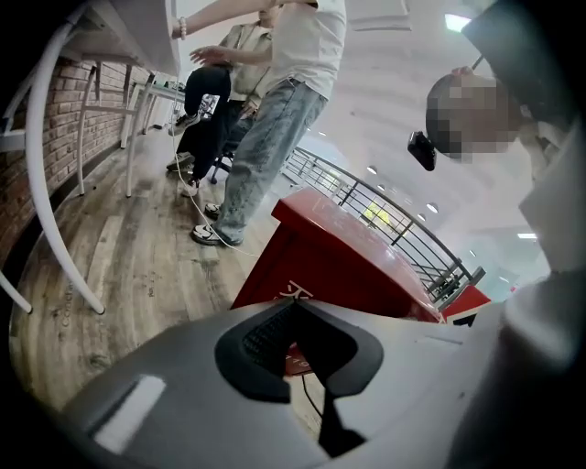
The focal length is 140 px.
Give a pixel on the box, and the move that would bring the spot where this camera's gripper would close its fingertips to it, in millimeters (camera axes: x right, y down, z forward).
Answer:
[339, 266], offset (55, -8, 71)

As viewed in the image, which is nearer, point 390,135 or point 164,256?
point 164,256

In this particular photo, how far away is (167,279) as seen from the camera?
1.439ft

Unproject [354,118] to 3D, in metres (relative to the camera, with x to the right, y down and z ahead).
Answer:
(1.846, -3.400, 3.221)

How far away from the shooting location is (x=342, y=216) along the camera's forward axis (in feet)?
0.87

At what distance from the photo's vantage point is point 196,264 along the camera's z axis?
577 mm

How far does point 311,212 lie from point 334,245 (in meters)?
0.06

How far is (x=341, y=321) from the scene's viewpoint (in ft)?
0.23

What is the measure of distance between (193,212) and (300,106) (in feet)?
2.91

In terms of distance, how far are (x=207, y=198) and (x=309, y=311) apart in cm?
125.8

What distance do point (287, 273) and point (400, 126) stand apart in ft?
16.27

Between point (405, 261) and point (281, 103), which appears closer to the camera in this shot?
point (405, 261)

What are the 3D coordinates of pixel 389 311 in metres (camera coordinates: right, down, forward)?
(0.157, 0.129, 0.179)

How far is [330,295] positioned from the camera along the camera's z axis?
0.20 m

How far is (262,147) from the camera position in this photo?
19.75 inches

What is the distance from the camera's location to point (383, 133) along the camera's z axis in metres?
3.05

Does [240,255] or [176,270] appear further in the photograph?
[240,255]

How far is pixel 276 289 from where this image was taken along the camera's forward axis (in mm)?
230
